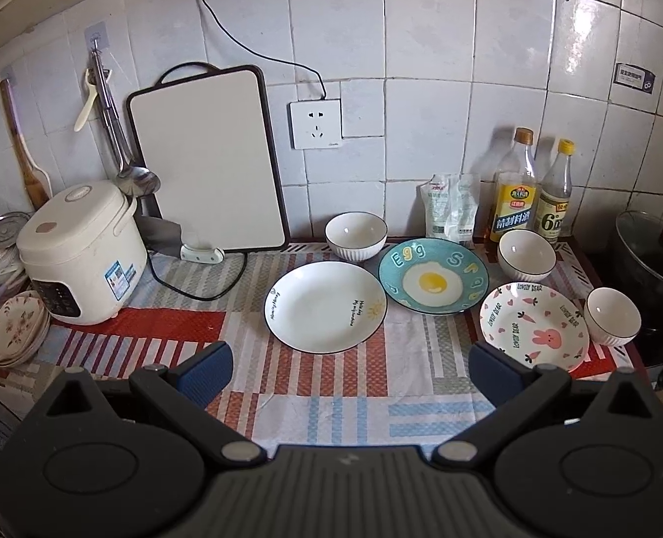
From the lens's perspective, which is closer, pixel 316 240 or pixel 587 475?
pixel 587 475

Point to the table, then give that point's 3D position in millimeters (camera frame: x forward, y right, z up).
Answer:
[323, 398], at (508, -12, -186)

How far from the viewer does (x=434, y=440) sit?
1.450 ft

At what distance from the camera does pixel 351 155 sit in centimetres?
66.0

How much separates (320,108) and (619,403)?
2.033 ft

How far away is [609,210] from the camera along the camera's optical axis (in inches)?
26.93

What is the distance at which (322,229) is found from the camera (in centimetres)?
77.7

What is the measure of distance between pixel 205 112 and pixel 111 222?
10.40 inches

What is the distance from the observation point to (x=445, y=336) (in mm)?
570

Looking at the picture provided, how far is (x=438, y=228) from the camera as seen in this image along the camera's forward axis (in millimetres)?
696

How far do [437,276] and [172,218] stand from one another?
0.545 m

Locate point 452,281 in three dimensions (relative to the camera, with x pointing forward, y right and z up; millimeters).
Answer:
(654, 221, -23)

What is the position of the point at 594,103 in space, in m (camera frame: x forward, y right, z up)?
(0.529, 0.507, 0.319)

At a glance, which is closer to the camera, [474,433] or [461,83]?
[474,433]

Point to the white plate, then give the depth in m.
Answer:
[326,307], 0.633 m

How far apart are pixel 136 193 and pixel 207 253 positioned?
0.193m

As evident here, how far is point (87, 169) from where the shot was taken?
67.6 cm

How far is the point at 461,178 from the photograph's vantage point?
26.60 inches

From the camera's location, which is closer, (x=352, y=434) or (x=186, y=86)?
(x=352, y=434)
